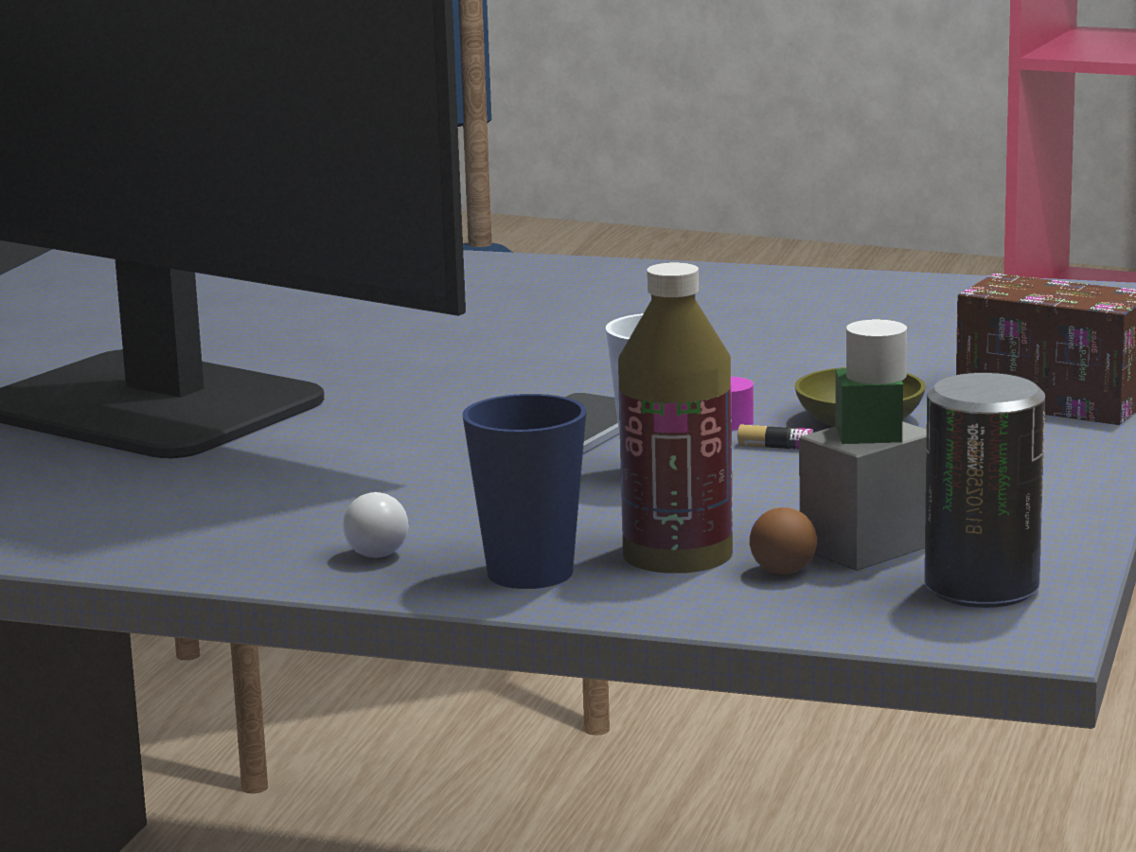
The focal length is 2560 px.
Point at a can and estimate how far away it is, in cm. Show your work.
Pixel: (984, 488)
Edges: (982, 607), (986, 373)
Apparent span = sqrt((986 - 982)**2 + (607 - 373)**2) = 234 px
True span ~ 13.3 cm
Depth = focal length * true span / apparent span = 2560 * 13.3 / 234 = 145.5 cm
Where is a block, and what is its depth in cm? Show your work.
Pixel: (863, 496)
Edges: (862, 444), (862, 568)
Apparent span = 568 - 444 = 124 px
True span ~ 7.5 cm
Depth = focal length * true span / apparent span = 2560 * 7.5 / 124 = 154.8 cm
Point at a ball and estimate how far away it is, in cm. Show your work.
Pixel: (375, 524)
Edges: (375, 492), (375, 557)
Apparent span = 557 - 492 = 65 px
True span ~ 3.9 cm
Depth = focal length * true span / apparent span = 2560 * 3.9 / 65 = 153.6 cm
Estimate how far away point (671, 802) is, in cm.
262.0
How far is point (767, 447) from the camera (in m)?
1.738
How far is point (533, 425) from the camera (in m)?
1.531
